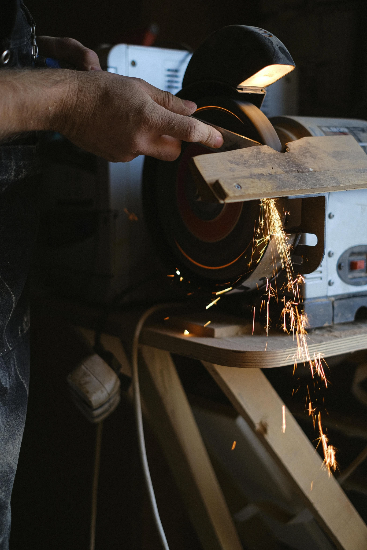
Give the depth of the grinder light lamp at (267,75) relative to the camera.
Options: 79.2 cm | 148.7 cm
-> 79.2 cm
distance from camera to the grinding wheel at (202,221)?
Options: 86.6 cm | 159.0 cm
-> 86.6 cm
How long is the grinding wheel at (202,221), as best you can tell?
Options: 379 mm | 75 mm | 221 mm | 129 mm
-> 221 mm
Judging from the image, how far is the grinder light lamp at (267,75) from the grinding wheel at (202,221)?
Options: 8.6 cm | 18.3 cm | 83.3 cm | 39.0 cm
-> 18.3 cm
